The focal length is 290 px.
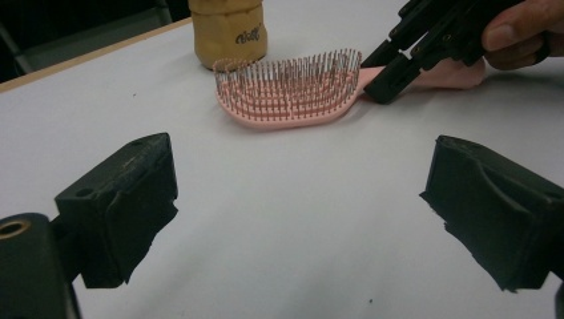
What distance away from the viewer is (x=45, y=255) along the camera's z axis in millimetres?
53

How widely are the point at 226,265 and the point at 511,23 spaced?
0.780ft

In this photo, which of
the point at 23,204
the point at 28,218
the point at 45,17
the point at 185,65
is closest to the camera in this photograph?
the point at 28,218

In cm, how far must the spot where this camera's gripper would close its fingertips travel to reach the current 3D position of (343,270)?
5.9

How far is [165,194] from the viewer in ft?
0.286

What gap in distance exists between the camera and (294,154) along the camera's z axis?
0.207 m

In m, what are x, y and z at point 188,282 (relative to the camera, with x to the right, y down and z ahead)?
(-0.045, 0.061, 0.141)

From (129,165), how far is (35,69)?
175.8 cm

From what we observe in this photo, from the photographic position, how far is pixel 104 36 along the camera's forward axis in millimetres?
1523

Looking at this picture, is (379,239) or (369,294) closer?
(369,294)

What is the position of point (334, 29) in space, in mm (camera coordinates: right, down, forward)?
(75, -179, 398)

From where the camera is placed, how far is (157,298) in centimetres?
13.6

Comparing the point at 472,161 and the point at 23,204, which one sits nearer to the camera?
the point at 472,161

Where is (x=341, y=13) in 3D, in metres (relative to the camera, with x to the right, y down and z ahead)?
(0.095, -0.229, 0.452)

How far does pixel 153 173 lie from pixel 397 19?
1.443ft

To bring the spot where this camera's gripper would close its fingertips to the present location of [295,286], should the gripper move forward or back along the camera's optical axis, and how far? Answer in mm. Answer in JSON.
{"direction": "forward", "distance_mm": 24}

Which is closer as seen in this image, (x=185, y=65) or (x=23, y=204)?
(x=23, y=204)

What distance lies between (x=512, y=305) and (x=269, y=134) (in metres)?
0.171

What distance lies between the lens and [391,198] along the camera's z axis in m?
0.171

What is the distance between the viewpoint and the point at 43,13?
1355 mm

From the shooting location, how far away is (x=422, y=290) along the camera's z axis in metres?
0.131

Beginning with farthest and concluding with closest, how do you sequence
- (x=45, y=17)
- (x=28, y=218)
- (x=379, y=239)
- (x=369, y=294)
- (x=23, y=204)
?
(x=45, y=17) → (x=23, y=204) → (x=379, y=239) → (x=369, y=294) → (x=28, y=218)

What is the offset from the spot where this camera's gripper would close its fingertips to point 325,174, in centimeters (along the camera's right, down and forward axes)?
(1.9, 0.4, 7.8)

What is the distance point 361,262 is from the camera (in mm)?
143

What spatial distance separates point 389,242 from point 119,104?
27.3cm

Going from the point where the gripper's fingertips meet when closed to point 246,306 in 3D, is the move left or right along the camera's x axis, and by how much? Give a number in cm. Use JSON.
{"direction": "left", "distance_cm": 2.6}

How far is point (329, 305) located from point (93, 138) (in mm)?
227
